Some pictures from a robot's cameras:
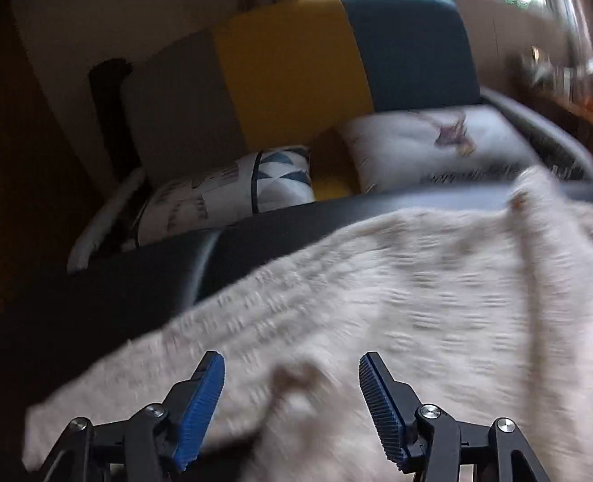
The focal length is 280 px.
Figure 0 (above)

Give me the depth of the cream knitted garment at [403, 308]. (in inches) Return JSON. {"result_in": 6.9}
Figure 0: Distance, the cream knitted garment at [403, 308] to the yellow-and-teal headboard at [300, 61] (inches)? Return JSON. {"result_in": 28.6}
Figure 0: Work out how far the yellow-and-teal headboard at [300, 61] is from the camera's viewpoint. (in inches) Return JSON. {"result_in": 25.6}
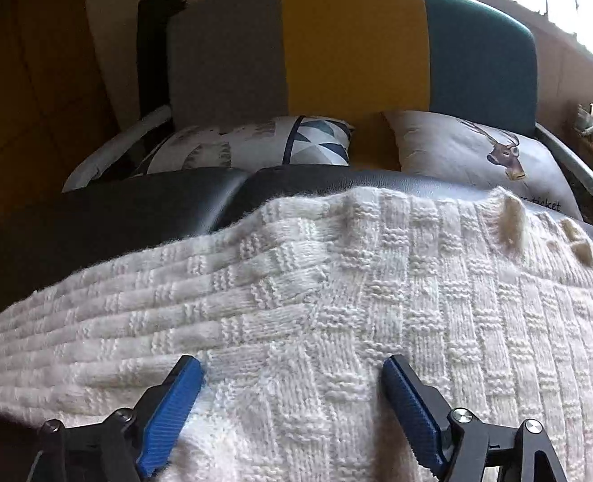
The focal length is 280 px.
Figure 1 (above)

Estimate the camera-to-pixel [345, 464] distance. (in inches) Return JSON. {"result_in": 3.0}
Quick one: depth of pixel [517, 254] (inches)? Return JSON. {"result_in": 5.6}
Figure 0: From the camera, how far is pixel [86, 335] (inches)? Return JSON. {"result_in": 10.9}
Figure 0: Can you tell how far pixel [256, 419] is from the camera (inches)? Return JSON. {"result_in": 5.4}
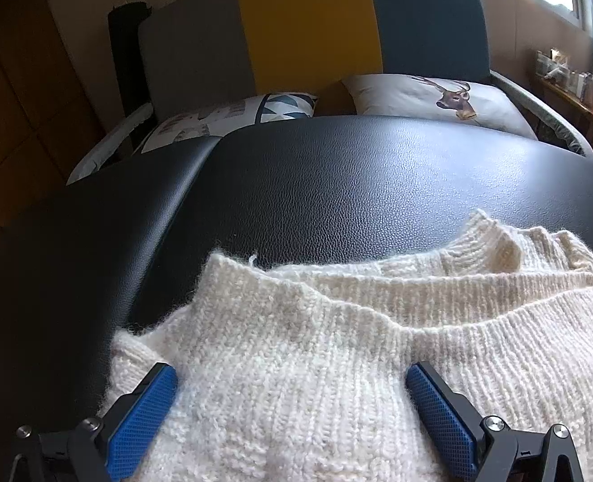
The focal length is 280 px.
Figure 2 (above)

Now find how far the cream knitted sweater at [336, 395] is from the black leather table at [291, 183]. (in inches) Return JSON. {"result_in": 7.2}
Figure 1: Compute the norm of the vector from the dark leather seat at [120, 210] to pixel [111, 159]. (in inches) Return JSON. {"result_in": 16.7}
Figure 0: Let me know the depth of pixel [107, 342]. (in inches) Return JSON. {"result_in": 10.2}
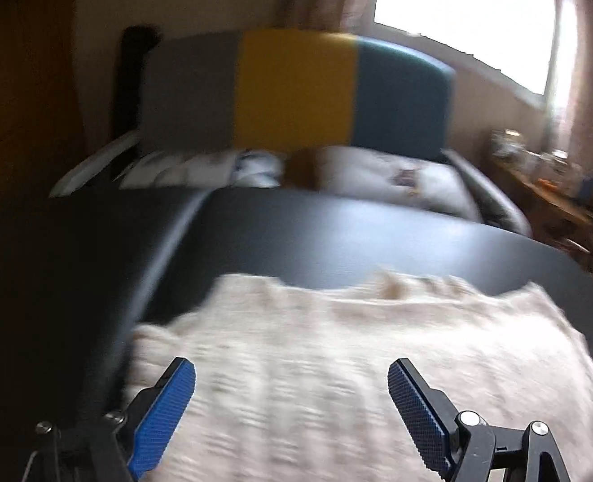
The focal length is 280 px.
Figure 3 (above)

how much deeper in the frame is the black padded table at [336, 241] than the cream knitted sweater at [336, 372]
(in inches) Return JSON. {"result_in": 6.4}
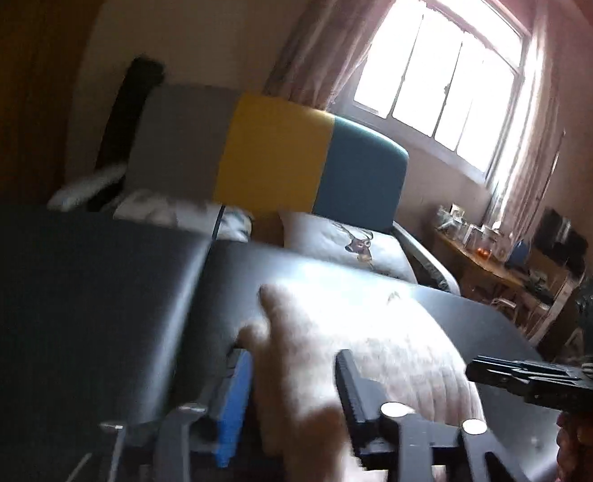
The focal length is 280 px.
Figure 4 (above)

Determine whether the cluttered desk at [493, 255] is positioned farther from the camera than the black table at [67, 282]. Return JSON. {"result": true}
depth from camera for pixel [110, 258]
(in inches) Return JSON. {"result_in": 13.6}
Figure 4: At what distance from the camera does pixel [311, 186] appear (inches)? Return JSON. {"result_in": 42.5}
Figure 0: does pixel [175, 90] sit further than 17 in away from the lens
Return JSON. {"result": true}
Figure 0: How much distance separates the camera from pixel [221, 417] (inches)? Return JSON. {"result_in": 5.6}
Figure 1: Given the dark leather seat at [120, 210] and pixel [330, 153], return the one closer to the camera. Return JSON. {"result": "dark leather seat at [120, 210]"}
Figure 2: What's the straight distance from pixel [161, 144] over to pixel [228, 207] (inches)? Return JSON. {"result_in": 21.6}
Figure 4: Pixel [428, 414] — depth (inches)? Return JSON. {"result_in": 5.9}
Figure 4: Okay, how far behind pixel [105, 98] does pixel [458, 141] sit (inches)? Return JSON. {"result_in": 16.7}
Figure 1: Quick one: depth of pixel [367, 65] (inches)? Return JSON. {"result_in": 23.6}
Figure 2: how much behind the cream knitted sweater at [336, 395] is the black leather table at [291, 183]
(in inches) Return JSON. {"result_in": 5.8}
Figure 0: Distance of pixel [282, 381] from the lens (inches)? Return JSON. {"result_in": 6.1}
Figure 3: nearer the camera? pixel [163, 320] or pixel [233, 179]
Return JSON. {"result": "pixel [163, 320]"}
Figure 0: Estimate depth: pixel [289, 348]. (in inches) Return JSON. {"result_in": 6.8}
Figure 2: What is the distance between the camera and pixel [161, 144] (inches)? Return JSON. {"result_in": 24.9}
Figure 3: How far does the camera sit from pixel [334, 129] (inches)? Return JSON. {"result_in": 35.0}
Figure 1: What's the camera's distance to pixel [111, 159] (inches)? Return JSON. {"result_in": 21.7}
